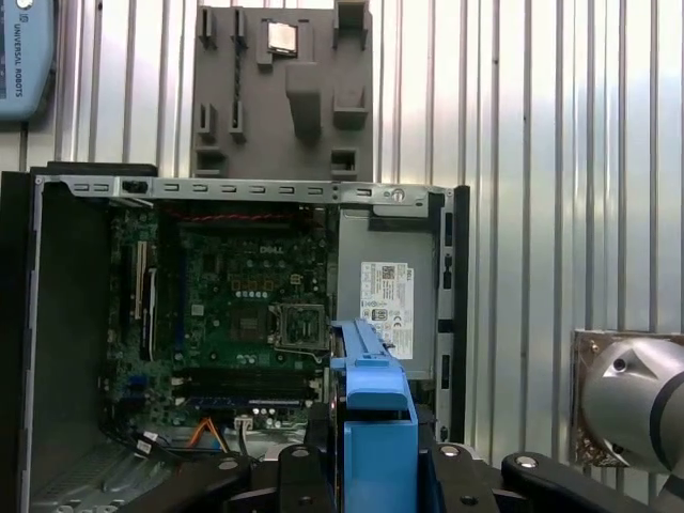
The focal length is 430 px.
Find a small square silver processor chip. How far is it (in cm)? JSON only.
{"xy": [281, 32], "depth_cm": 48.9}
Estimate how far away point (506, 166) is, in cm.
51.1
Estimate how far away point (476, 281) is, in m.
0.506
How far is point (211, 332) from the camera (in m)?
0.473
